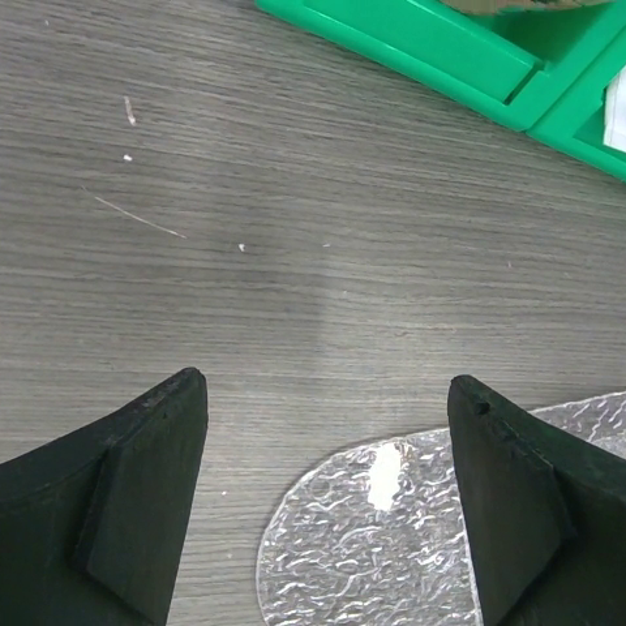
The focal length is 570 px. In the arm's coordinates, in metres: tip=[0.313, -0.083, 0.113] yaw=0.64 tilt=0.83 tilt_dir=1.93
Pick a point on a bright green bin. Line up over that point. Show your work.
Bright green bin: pixel (524, 65)
Where the gripper would land: (261, 340)
Offset right in the picture ≈ 0.092 m
Offset up in the picture ≈ 0.107 m
Picture right, in the arm's axes = (cos(yaw), sin(yaw)) = (cos(0.64), sin(0.64)) = (0.802, 0.597)
Picture up, in the arm's axes = (-sin(yaw), cos(yaw)) = (-0.597, 0.802)
Move = offset right × picture right + offset up × picture up = 0.092 × (0.802, 0.597) + 0.107 × (-0.597, 0.802) = (0.010, 0.141) m
Goal = tip + move = (0.313, -0.083) + (0.010, 0.141) = (0.323, 0.058) m
Length of the move = √(0.010² + 0.141²) = 0.141 m
Lined up before moving (within 0.02 m)? 0.141 ≥ 0.02, so no
